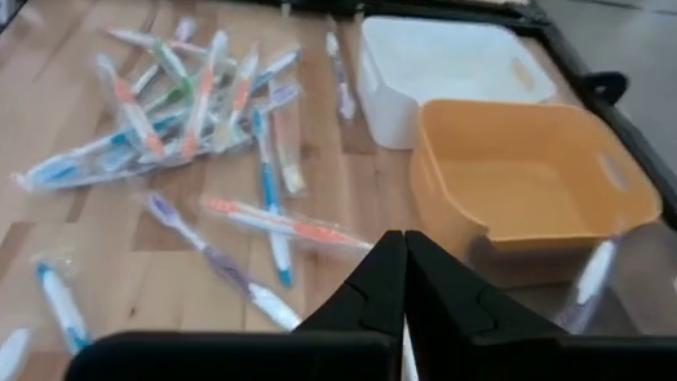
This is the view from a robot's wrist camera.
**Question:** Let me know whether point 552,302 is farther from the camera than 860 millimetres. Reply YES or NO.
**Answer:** NO

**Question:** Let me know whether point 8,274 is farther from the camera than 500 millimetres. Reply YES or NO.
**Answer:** NO

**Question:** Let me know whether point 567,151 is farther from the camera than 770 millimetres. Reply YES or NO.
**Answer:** NO

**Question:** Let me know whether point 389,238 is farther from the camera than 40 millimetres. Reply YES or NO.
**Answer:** YES

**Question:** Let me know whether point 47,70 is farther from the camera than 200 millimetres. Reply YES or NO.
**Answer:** YES

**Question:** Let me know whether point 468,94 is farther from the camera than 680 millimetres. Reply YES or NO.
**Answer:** NO

